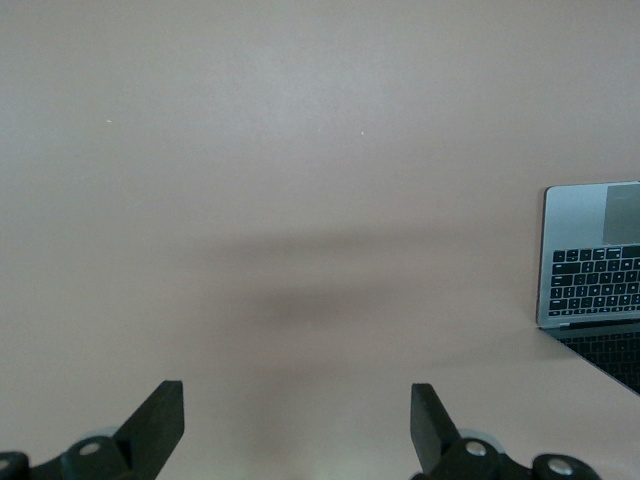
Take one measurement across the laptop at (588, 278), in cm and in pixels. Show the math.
True span ≈ 23.5 cm
Edges: (588, 184), (588, 360)
Apparent span = 360 − 184 = 176 px
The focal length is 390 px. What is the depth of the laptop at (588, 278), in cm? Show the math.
Distance from the camera = focal length × true span ÷ apparent span = 390 × 23.5 ÷ 176 = 52.1 cm
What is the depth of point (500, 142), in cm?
51.7
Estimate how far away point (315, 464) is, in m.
0.620
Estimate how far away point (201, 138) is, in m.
0.507
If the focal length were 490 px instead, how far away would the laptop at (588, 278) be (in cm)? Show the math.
Distance from the camera = focal length × true span ÷ apparent span = 490 × 23.5 ÷ 176 = 65.4 cm
